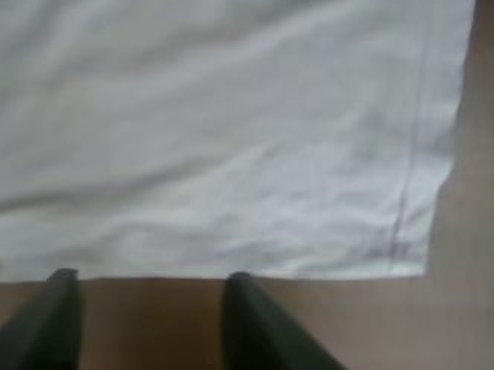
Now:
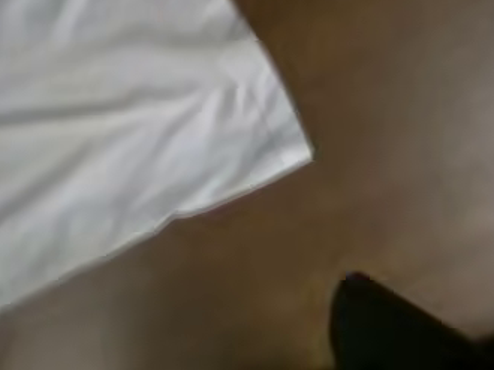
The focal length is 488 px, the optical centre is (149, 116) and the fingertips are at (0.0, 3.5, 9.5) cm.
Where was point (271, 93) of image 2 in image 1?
[422, 209]
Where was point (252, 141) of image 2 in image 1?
[372, 241]
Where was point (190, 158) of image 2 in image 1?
[297, 229]
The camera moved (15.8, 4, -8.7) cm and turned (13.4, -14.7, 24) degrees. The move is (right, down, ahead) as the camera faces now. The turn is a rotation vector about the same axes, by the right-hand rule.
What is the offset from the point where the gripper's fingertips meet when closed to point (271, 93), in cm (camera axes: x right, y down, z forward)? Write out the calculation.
In image 1: (422, 209)
Lens distortion: small
With the camera's turn undone = (422, 209) rotated by (-13.4, 14.7, -24) degrees = (685, 179)
Shift in x = 685 - 271 = 414 px
Pixels from centre = 685 - 149 = 536 px
Depth = (focal length × move right - pixels from centre × move ahead) / shift = (488 × 15.8 - 536 × (-8.7)) / 414 = (7710.4 - (-4663.2)) / 414 = 12373.6 / 414 = 29.9 cm
Right of the camera = (x - centre x) × depth / focal length = (271 - 149) × 29.9 / 488 = 7.5 cm
Down from the camera = (y - centre y) × depth / focal length = (93 - 116) × 29.9 / 488 = -1.4 cm
From the fingertips = (right, down, depth) - fingertips = (7.5, -1.4, 29.9) - (0.0, 3.5, 9.5) = (7.5, -4.9, 20.4) cm
Is that point where the fingertips would close? no
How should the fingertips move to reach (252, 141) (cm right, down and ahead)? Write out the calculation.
In image 1: (372, 241)
Lens distortion: small
With the camera's turn undone = (372, 241) rotated by (-13.4, 14.7, -24) degrees = (642, 242)
Shift in x = 642 - 252 = 390 px
Pixels from centre = 642 - 149 = 493 px
Depth = (focal length × move right - pixels from centre × move ahead) / shift = (488 × 15.8 - 493 × (-8.7)) / 390 = (7710.4 - (-4289.1)) / 390 = 11999.5 / 390 = 30.8 cm
Right of the camera = (x - centre x) × depth / focal length = (252 - 149) × 30.8 / 488 = 6.5 cm
Down from the camera = (y - centre y) × depth / focal length = (141 - 116) × 30.8 / 488 = 1.6 cm
From the fingertips = (right, down, depth) - fingertips = (6.5, 1.6, 30.8) - (0.0, 3.5, 9.5) = (6.5, -1.9, 21.3) cm
Is that point where the fingertips would close? no
